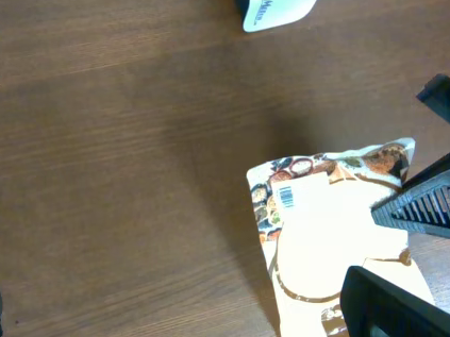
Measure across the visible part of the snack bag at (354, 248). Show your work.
Physical size ≈ 12.9 cm
Endpoints: (266, 262), (407, 240)
Size in pixels = √((407 - 266)² + (262 - 240)²) = 143 px
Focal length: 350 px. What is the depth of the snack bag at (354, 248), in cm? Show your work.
Distance = focal length × physical size / size in pixels = 350 × 12.9 / 143 = 31.6 cm
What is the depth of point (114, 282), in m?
0.36
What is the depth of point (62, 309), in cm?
34.6
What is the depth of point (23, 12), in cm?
39.5
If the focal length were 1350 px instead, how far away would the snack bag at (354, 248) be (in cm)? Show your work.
Distance = focal length × physical size / size in pixels = 1350 × 12.9 / 143 = 121.8 cm
